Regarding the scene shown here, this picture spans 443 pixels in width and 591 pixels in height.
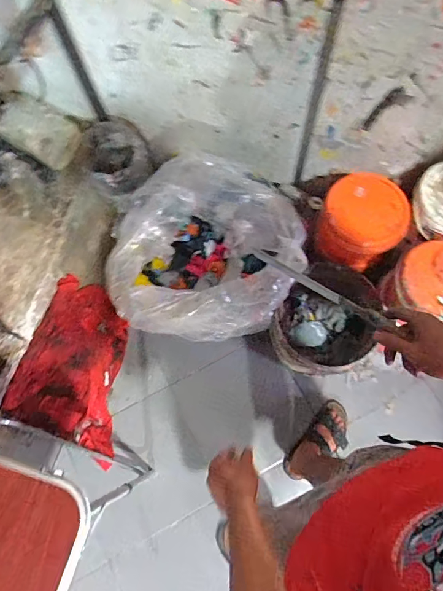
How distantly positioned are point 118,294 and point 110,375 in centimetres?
48.9

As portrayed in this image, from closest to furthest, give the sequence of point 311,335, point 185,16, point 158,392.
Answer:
1. point 185,16
2. point 311,335
3. point 158,392

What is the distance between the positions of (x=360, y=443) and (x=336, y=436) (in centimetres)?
8.1

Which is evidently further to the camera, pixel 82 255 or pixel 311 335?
pixel 82 255

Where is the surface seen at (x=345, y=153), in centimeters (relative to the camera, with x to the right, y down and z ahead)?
(36.0, -41.0, 118.0)

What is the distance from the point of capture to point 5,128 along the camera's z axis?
4.874ft

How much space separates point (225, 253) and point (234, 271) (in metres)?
0.070

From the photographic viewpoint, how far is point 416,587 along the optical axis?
0.239 m

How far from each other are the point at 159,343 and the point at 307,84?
96.4 centimetres

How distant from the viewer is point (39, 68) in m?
1.372

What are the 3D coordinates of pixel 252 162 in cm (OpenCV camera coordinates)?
(11.0, -47.0, 144.3)

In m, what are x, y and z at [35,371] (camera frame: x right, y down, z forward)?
(-0.669, 0.275, 1.499)

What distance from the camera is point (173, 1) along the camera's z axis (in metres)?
0.967

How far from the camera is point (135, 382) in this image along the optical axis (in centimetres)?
149.0

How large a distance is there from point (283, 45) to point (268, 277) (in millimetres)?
567

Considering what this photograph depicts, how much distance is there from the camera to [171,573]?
1320 millimetres

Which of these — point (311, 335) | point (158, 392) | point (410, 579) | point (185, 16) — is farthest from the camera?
point (158, 392)

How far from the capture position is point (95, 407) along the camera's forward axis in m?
1.463

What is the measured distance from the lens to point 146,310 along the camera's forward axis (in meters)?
1.103

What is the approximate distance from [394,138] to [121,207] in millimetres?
844

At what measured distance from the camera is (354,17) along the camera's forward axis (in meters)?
0.801

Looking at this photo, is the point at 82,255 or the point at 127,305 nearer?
the point at 127,305
